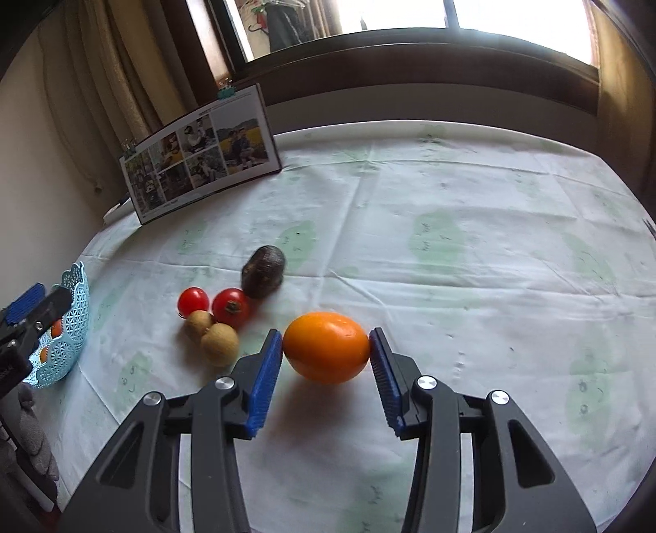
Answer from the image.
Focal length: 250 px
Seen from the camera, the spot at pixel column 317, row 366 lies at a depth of 4.2 in.
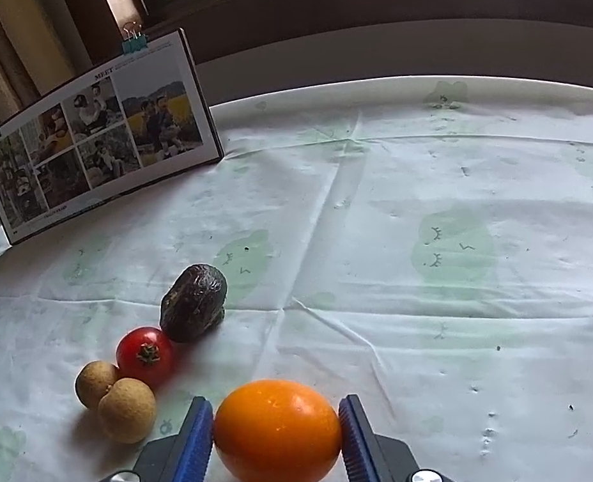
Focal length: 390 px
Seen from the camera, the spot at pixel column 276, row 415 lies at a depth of 4.0 in.
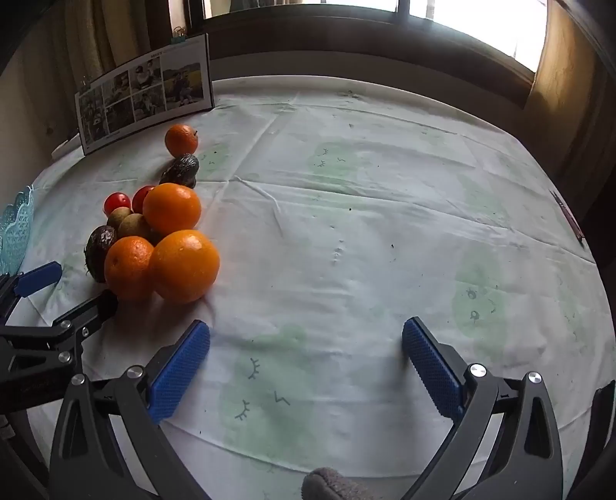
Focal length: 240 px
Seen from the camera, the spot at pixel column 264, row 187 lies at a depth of 7.1 in.
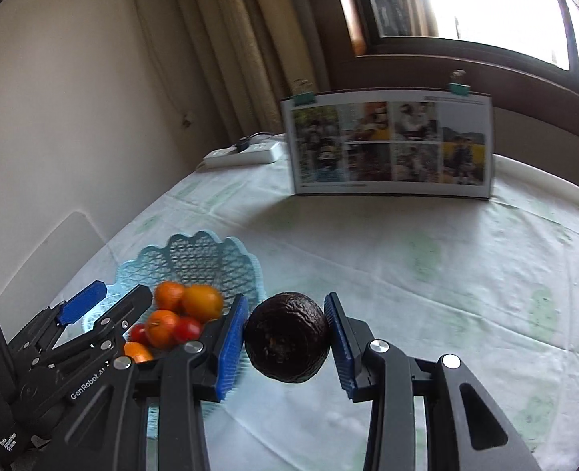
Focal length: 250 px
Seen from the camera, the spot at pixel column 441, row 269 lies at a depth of 8.2 in.
